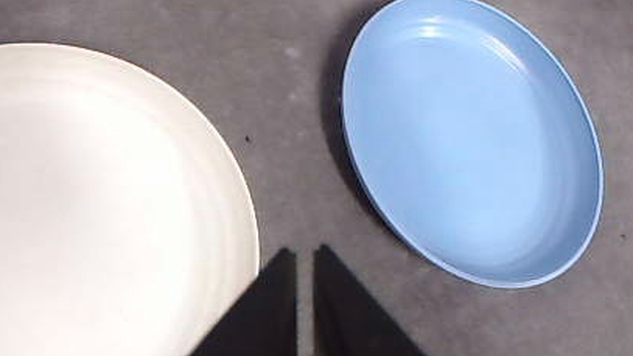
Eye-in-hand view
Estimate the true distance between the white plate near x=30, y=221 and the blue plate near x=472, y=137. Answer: 11.0 inches
